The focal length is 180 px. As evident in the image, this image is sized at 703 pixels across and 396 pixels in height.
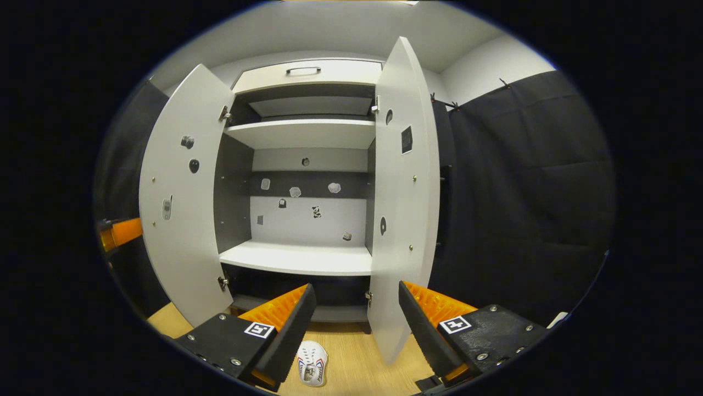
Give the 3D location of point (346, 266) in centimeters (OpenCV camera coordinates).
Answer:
(-1.7, 20.8, 47.4)

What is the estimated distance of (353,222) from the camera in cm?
71.8

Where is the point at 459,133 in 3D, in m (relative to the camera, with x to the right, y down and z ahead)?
(0.701, -0.510, 0.913)

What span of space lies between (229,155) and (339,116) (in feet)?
1.563

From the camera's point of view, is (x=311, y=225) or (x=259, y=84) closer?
(x=259, y=84)

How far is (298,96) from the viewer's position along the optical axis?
1.639 feet

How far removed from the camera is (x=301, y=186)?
0.685m

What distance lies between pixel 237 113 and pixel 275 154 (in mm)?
262

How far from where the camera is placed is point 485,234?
2.456 feet

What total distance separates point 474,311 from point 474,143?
1.129m

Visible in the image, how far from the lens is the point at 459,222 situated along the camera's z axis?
2.880 ft

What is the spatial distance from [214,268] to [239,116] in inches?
23.32

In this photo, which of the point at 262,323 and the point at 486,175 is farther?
the point at 486,175

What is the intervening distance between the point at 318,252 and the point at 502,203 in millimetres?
947

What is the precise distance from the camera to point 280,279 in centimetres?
65.4

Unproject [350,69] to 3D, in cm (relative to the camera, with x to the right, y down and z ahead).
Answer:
(-0.7, -50.9, 43.4)

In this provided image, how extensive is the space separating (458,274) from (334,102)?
45.88 inches

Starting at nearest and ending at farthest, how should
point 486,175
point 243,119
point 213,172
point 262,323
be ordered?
1. point 262,323
2. point 213,172
3. point 243,119
4. point 486,175

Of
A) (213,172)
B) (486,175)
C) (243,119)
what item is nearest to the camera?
(213,172)

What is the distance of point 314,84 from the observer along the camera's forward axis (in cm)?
44.0

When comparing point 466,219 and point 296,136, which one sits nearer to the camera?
point 296,136

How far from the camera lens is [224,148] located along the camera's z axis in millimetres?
427

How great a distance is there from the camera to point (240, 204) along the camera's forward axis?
22.60 inches
